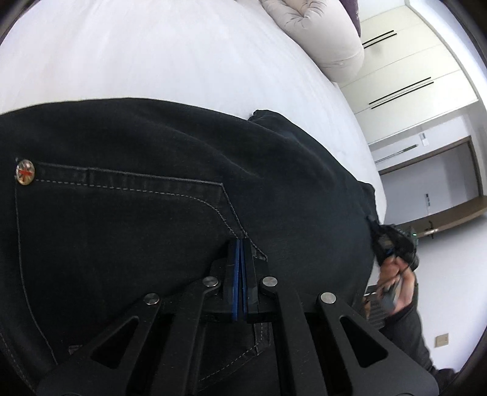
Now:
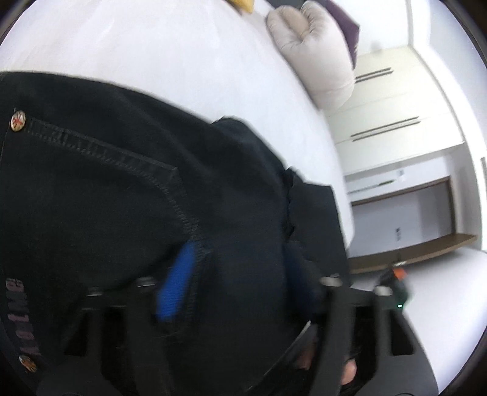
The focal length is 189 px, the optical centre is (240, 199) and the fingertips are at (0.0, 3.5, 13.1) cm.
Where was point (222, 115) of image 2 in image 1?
[253, 109]
